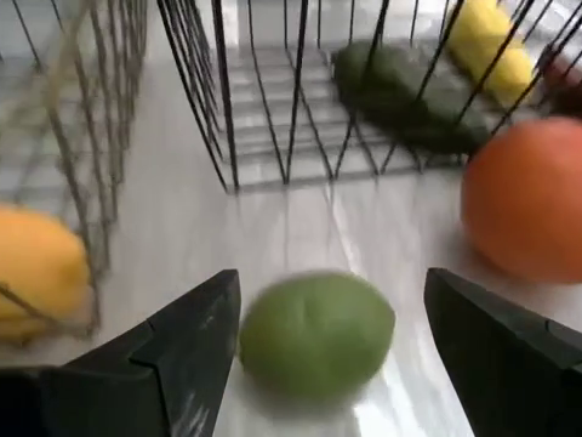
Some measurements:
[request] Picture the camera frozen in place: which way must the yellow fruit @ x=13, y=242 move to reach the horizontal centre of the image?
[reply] Right.
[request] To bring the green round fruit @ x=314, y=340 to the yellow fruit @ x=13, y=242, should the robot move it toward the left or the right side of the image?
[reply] Left.
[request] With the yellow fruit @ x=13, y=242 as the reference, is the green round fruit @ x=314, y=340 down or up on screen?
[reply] Down.
